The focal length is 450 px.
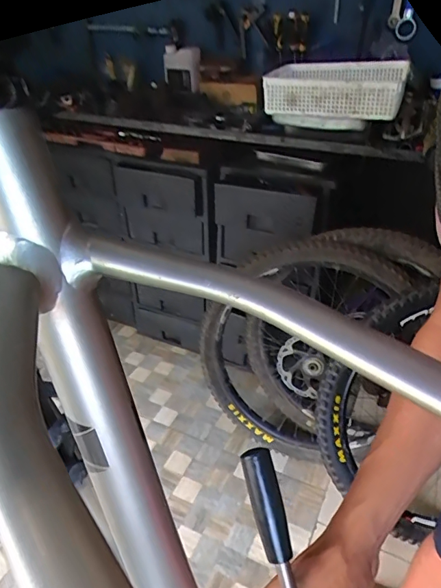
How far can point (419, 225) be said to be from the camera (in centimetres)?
138.4

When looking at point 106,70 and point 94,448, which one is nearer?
point 94,448

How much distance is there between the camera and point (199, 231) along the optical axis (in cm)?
141.4

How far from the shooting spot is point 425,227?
1377mm

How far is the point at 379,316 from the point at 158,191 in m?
0.766

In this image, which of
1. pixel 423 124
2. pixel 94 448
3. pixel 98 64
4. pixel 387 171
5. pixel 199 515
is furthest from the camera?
pixel 98 64

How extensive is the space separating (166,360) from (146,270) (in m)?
1.489

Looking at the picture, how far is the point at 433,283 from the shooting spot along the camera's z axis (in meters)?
1.052

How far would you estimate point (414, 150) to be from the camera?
1.055 m

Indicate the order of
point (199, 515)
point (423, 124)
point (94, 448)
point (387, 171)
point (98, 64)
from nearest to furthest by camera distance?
point (94, 448)
point (423, 124)
point (199, 515)
point (387, 171)
point (98, 64)

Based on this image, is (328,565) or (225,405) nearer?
(328,565)

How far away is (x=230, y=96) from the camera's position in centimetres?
147.1

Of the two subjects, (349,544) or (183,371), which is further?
(183,371)

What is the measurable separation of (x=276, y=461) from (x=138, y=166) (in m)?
1.024

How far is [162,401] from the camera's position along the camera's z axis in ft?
5.014

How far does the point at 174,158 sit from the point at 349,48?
0.595 m

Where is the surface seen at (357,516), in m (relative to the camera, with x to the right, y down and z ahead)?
(0.119, 0.194, 0.389)

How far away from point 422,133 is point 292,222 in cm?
37.3

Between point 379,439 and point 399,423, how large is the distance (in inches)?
1.00

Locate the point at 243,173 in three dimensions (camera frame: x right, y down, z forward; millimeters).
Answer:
(70, -366, 1360)

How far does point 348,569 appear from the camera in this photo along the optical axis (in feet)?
1.183

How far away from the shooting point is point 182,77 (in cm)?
149.2

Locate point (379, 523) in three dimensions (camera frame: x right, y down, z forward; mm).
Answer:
(139, 201, 391)
